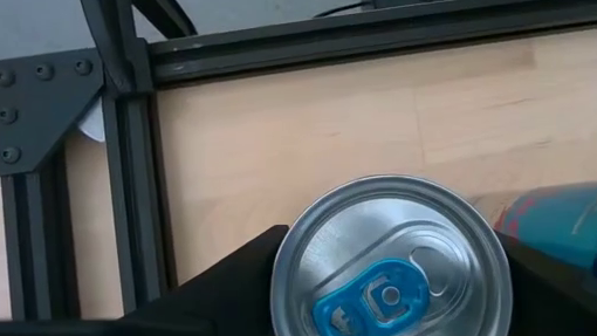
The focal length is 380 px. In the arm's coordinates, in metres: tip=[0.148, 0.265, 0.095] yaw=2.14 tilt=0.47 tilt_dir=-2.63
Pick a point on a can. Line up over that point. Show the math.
Can: at (392, 302)
Where the gripper would land: (388, 242)
Error right in the image: about -0.003 m
Error up in the image: about -0.011 m
Image right, in the arm's axes = (cos(yaw), sin(yaw)) = (cos(2.14), sin(2.14)) = (-0.539, 0.842)
Image up, in the arm's axes = (-sin(yaw), cos(yaw)) = (-0.842, -0.539)
Move = error right * image right + error up * image up = -0.003 * (-0.539, 0.842) + (-0.011) * (-0.842, -0.539) = (0.011, 0.003) m
Target = tip + move = (0.148, 0.265) + (0.011, 0.003) = (0.159, 0.268) m
Distance to move = sqrt(0.011^2 + 0.003^2) = 0.011 m
Already lined up (within 0.02 m)? 0.011 < 0.02, so yes
